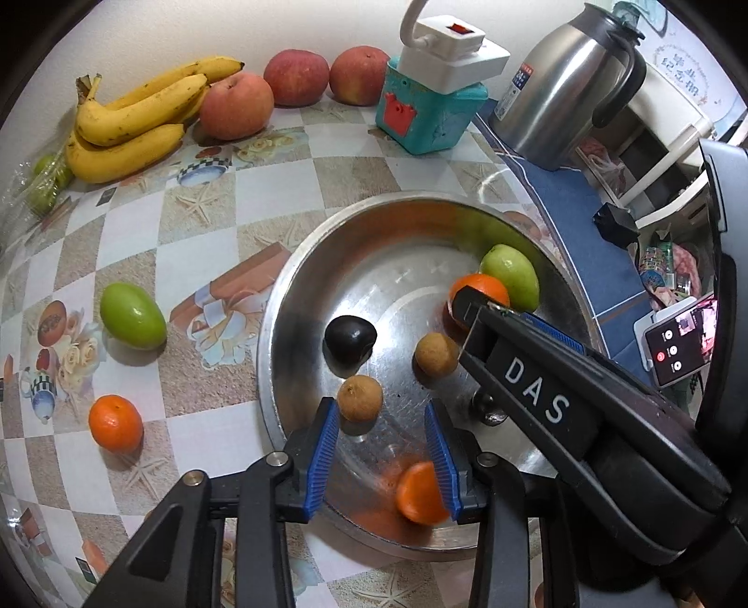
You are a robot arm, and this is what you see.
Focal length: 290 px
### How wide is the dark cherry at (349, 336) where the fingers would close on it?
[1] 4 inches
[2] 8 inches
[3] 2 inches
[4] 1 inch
4

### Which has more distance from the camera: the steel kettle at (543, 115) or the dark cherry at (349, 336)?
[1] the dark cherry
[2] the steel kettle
2

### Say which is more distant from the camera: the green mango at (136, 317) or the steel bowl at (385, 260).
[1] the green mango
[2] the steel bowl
2

